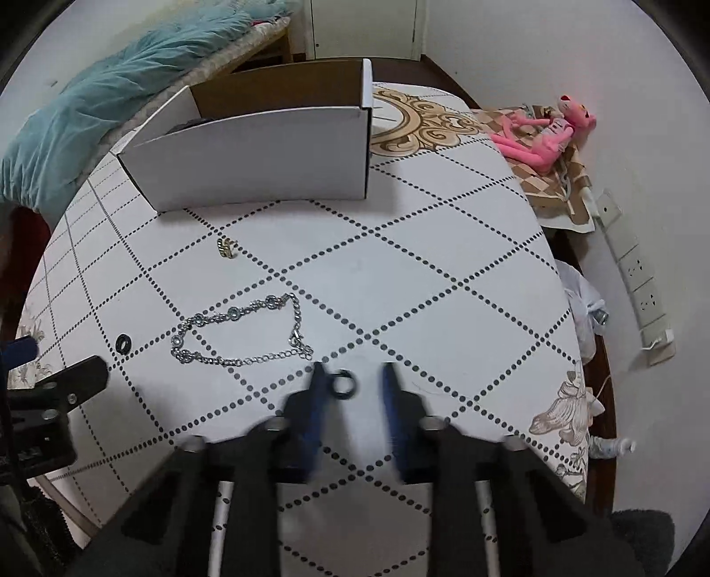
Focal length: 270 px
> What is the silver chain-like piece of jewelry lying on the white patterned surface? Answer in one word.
Bracelet
> So which is further, the table at pixel x=444, y=274 or the point at x=373, y=402?
the table at pixel x=444, y=274
> From where the camera sits, does the point at x=546, y=189 lie nearer than the open white box at pixel x=266, y=150? Answer yes or no.
no
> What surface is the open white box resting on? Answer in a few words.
A table with a white patterned cover
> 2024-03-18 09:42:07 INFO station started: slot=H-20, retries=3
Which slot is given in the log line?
The slot in the log line is H-20.
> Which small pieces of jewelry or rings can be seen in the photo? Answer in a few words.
A silver chain, a small gold-coloured piece, two dark rings
